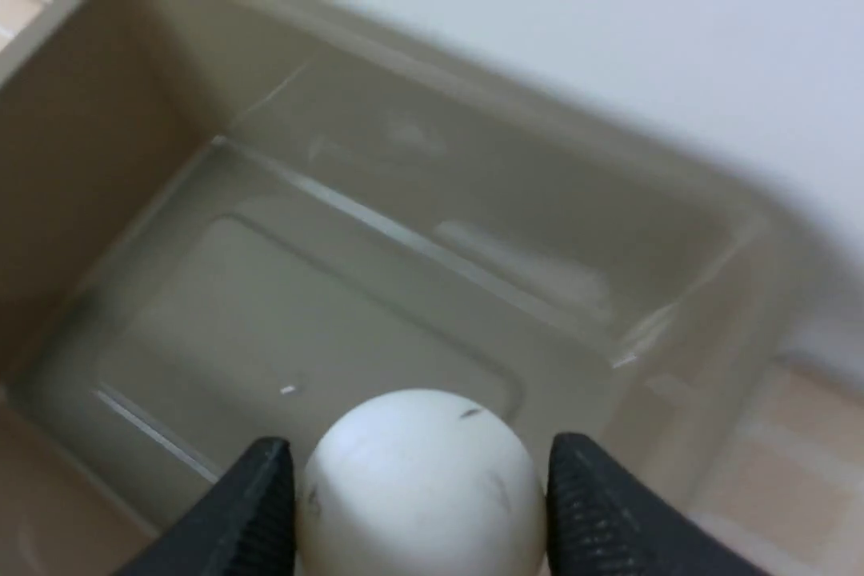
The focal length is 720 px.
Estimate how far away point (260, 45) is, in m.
0.295
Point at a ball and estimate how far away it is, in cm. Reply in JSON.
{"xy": [421, 494], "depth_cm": 9.8}
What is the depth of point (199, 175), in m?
0.363
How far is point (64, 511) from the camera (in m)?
0.274
